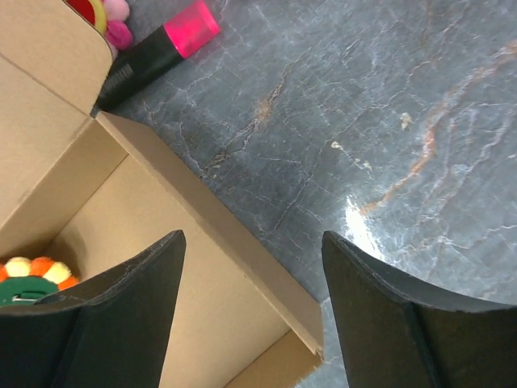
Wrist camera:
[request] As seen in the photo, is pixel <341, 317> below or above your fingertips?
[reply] below
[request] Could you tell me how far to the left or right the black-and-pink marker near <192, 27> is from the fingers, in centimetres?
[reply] left 4.0 centimetres
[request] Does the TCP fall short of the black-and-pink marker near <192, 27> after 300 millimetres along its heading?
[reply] no
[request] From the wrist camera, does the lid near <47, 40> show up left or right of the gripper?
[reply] left
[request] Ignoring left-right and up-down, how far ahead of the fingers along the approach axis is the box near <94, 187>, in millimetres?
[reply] 79 millimetres
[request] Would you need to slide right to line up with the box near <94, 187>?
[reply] no
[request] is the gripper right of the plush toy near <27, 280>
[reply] yes
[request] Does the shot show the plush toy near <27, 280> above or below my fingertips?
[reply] below
